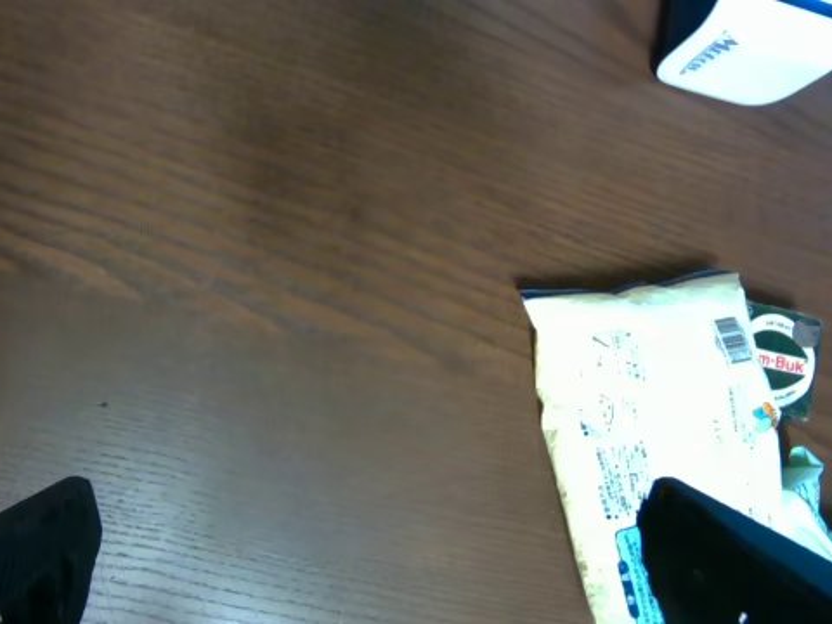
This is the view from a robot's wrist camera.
Relative to the end effector, the green packet falls on the right.
Looking down the gripper's axis, the fingertips are behind the green packet by 22.4 cm.
